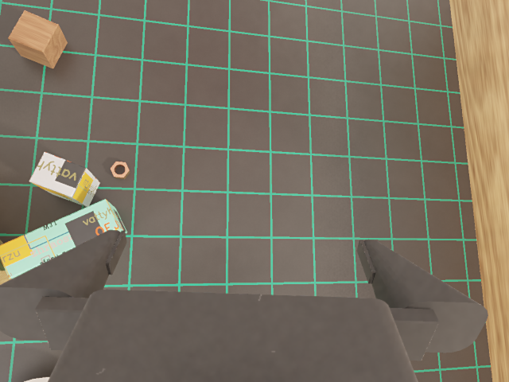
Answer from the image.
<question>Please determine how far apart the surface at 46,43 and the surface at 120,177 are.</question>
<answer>0.12 m.</answer>
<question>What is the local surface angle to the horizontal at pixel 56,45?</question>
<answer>90°.</answer>
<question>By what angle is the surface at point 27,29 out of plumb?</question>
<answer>90°.</answer>
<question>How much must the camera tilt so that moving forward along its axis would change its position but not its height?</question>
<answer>74°.</answer>
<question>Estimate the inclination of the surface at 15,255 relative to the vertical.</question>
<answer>90°.</answer>
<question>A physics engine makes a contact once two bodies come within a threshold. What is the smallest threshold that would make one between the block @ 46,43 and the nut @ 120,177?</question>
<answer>0.10 m.</answer>
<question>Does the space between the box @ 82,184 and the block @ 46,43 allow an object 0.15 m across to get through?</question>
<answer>No.</answer>
